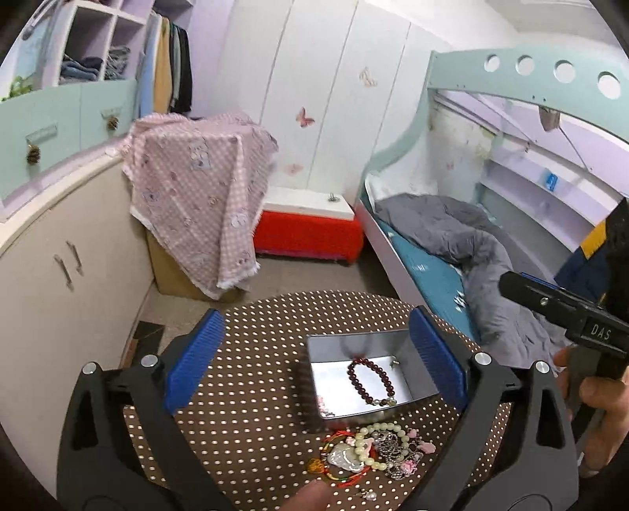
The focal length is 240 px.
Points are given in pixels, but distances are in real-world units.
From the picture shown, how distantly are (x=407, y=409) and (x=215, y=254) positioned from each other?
907 mm

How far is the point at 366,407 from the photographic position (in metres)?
0.234

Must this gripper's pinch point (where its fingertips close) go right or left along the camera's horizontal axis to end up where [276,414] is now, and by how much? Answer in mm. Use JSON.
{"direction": "left", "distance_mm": 42}

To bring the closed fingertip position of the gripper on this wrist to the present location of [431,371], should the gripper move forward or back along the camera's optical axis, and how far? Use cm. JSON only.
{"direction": "back", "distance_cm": 4.8}

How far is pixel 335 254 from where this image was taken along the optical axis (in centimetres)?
158.6

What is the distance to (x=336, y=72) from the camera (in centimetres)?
125.5

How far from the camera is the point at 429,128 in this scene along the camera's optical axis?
1.518m

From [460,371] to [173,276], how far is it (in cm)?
123.4

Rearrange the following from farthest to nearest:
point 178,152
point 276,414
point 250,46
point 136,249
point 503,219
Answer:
point 503,219
point 250,46
point 136,249
point 178,152
point 276,414

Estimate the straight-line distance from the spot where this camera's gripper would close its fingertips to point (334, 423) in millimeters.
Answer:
143

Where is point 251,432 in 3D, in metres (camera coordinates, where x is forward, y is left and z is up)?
(0.186, 0.066, -0.194)

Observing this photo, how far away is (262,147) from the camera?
1185 millimetres

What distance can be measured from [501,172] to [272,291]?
2027 millimetres

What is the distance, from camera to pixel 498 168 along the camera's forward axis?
1.589m

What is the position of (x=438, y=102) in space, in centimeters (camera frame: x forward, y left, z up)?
(139.3, -89.7, 103.2)

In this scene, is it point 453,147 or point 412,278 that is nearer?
point 412,278

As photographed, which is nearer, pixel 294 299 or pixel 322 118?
pixel 294 299

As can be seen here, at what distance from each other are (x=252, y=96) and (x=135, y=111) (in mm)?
764

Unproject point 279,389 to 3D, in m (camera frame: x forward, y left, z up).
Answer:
(0.238, 0.042, -0.166)

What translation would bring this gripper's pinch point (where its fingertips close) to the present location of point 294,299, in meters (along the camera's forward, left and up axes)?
(0.236, 0.034, -0.052)

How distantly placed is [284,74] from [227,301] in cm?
136.1

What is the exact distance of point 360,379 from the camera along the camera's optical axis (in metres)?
0.266

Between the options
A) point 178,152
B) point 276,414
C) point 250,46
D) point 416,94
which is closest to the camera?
point 276,414

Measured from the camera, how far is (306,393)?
0.716ft

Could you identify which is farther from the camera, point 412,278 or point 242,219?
point 412,278

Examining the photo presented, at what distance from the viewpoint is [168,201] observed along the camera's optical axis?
82.5cm

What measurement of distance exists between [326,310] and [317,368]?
10.5 cm
